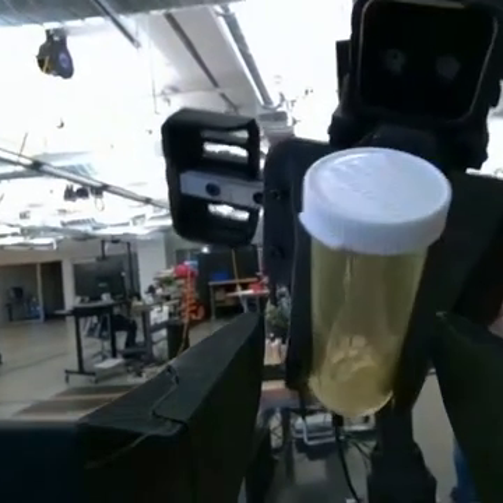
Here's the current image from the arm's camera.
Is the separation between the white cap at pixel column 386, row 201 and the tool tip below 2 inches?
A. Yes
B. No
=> A
